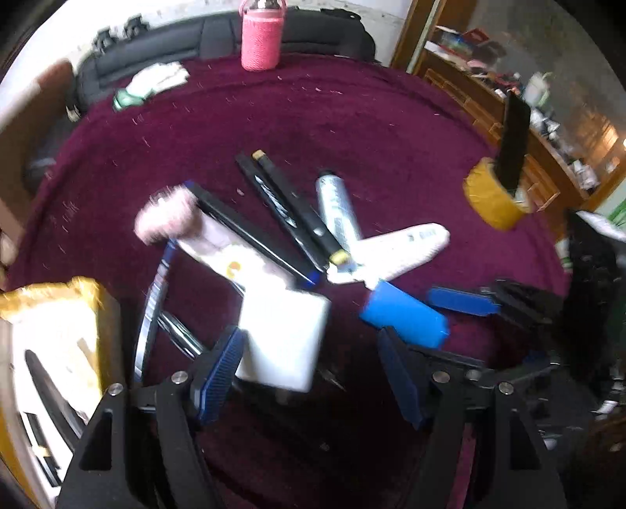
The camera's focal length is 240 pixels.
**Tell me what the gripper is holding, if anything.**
The gripper doesn't appear to be holding anything.

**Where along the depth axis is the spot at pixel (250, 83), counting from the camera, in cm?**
32.2

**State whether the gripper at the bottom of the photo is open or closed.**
The gripper is open, with its jaws spread apart.

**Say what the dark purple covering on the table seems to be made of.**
It seems to be made of soft fabric, like velvet.

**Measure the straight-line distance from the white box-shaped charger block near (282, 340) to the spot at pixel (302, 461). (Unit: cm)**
9.0

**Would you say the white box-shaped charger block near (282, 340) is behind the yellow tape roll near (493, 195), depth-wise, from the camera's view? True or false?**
false

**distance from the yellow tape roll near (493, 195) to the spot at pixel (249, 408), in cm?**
34.5

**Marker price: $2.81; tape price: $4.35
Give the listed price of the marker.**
$2.81

